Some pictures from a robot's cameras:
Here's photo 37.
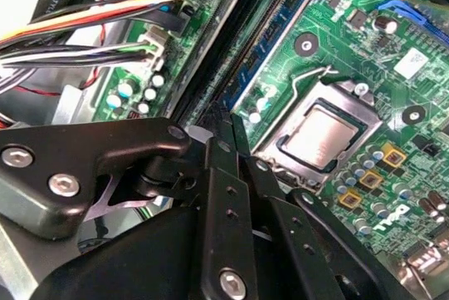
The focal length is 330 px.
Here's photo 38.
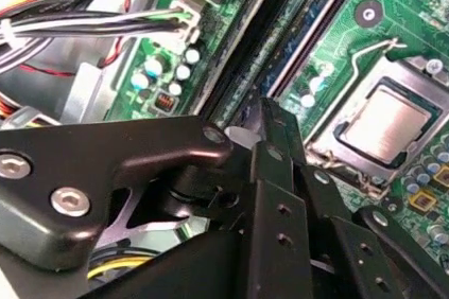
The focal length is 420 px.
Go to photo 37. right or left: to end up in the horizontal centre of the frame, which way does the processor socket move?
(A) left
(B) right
(A)
